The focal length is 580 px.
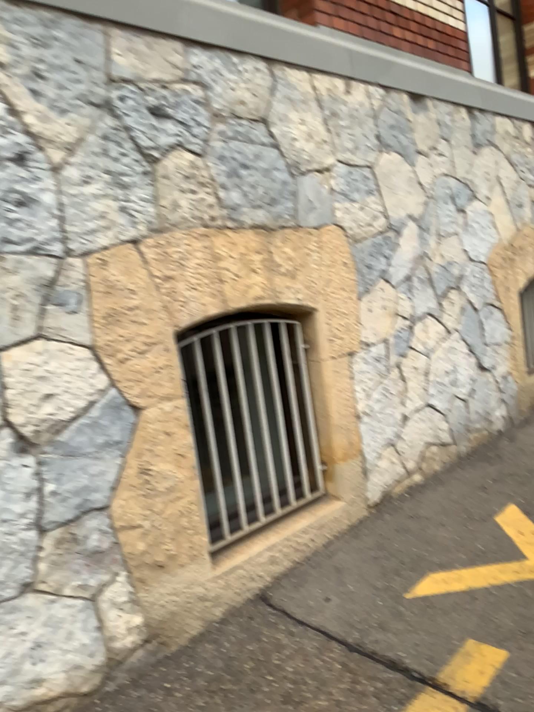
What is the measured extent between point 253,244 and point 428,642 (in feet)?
5.67

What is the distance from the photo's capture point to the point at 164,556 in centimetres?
224

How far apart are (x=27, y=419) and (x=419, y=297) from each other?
2.46 m

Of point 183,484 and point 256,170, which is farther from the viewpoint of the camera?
point 256,170

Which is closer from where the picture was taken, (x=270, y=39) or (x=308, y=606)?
(x=308, y=606)

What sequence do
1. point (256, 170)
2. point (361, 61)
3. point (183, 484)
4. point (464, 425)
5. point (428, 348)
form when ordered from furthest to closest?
point (464, 425) > point (428, 348) > point (361, 61) > point (256, 170) > point (183, 484)

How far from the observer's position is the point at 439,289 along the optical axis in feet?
12.2

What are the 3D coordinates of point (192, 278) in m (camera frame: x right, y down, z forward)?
(-0.30, -0.29, 2.39)

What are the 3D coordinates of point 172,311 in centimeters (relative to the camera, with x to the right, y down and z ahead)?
(-37, -15, 231)

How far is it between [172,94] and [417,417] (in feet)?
7.41

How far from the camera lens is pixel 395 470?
11.0 feet

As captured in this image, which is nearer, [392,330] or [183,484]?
[183,484]

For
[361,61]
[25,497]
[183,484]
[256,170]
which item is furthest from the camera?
[361,61]

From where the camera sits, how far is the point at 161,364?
2270 mm

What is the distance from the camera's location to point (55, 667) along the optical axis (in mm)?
1920

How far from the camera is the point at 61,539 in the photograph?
6.43 feet

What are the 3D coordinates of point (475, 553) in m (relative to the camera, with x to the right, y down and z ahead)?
(0.93, 0.90, 2.58)

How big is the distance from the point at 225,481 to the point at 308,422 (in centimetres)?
62

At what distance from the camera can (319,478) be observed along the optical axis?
10.1ft

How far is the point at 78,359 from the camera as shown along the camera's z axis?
202 centimetres

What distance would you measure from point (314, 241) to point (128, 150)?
106cm

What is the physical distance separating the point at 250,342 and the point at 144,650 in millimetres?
1328

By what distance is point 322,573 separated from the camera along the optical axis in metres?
2.58
